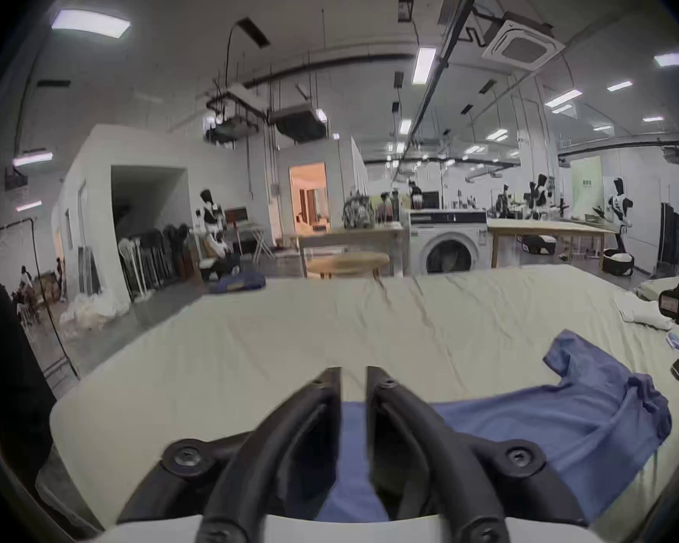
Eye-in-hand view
**depth of point (530, 200)
(in m)**
3.52m

**Compute the norm of the vector from point (428, 320) to point (489, 303). (in m)**
0.24m

**Camera distance of point (489, 303)? (in m)**
0.61m

**what's the real distance point (318, 239) to point (470, 416)
(in m)**
1.51m

